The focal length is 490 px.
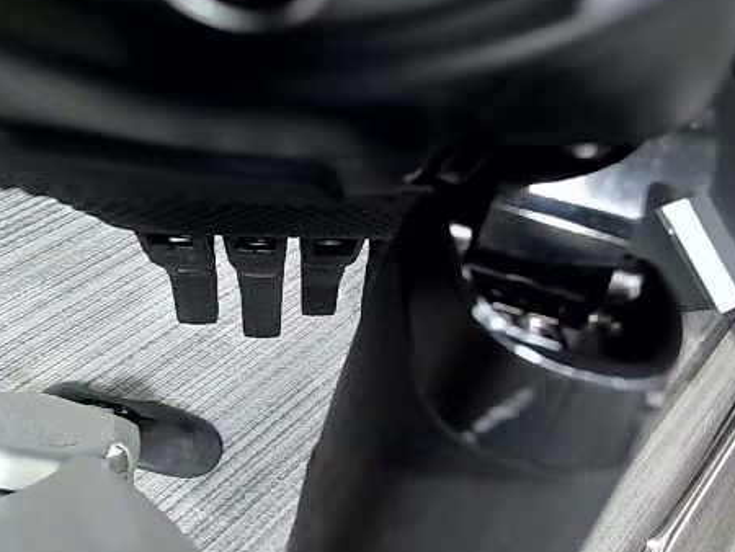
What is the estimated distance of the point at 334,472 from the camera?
0.08 meters

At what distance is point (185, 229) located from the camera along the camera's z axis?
0.09 meters

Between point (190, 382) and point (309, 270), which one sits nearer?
point (309, 270)

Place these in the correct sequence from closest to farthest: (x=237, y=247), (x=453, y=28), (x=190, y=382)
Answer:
(x=453, y=28) → (x=237, y=247) → (x=190, y=382)

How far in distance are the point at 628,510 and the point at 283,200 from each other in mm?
860

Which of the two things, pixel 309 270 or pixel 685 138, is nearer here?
pixel 685 138

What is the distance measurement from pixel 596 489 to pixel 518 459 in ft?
0.04

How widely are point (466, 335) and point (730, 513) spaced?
1.08 meters

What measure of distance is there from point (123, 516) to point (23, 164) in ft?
0.57

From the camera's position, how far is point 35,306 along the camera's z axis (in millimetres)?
525

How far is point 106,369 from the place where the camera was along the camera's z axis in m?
0.55

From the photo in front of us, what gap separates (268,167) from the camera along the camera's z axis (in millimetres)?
63

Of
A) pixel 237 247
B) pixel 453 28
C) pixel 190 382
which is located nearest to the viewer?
pixel 453 28

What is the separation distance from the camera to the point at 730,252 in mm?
750

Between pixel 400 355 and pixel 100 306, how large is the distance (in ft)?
1.89

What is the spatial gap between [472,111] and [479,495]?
0.156 feet

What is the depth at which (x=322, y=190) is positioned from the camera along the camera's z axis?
0.223 ft

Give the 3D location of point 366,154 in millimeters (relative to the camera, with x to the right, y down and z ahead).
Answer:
(0, -15, 62)

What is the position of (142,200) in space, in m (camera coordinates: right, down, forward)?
(-0.033, -0.011, 0.072)

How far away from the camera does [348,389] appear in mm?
78

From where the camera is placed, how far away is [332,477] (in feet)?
0.26

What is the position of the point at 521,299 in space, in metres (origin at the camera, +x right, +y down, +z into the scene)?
(0.021, 0.003, 0.069)

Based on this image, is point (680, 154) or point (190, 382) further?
point (190, 382)
